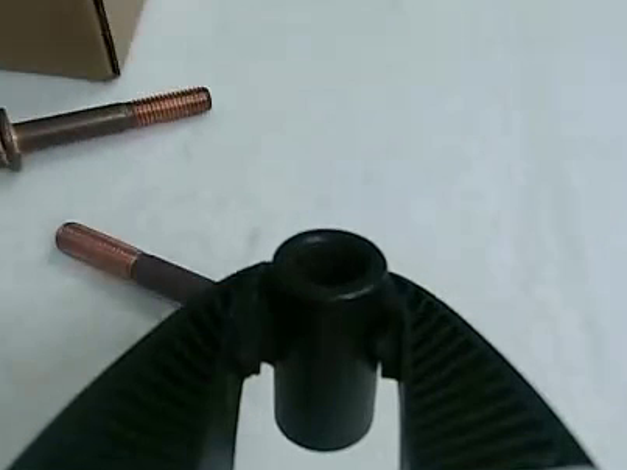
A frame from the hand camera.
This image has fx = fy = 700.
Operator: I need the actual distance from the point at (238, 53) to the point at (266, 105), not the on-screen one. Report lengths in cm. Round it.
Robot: 3 cm
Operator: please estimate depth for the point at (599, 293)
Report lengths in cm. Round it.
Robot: 22 cm
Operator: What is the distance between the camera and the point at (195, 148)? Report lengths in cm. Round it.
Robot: 24 cm
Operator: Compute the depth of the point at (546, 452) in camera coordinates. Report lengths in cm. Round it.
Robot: 9 cm
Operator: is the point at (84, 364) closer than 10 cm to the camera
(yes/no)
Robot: no
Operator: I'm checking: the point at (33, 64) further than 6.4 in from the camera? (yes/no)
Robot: yes
